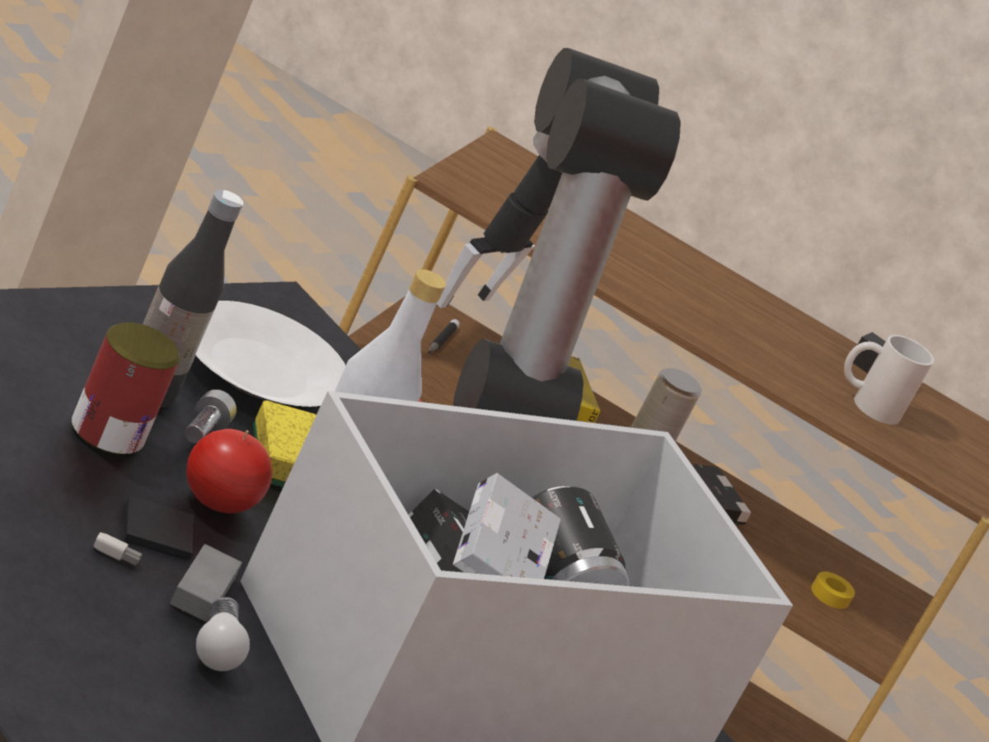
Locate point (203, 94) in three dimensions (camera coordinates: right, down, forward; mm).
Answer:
(-436, -414, 4123)

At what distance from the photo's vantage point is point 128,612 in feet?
8.009

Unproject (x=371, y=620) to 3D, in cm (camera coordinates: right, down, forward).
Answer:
(-10.5, 21.3, 235.0)

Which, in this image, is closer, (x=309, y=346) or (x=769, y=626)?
(x=769, y=626)

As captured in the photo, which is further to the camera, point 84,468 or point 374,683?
point 84,468

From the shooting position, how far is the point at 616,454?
2.640 metres

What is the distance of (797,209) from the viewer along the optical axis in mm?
5639

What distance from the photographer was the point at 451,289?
2.941 meters

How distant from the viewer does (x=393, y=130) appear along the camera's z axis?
5926mm

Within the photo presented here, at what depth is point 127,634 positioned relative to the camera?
241.2cm

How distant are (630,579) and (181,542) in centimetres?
44.1

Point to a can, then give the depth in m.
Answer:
(125, 388), 2.604 m

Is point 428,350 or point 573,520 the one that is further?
point 428,350

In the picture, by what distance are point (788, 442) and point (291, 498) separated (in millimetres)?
3073

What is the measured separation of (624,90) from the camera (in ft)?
9.111

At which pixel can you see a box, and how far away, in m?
(506, 533), 2.420 m

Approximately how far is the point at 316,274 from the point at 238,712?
9.492ft

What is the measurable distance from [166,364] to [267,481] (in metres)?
0.146

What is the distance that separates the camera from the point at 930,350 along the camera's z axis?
18.454 ft
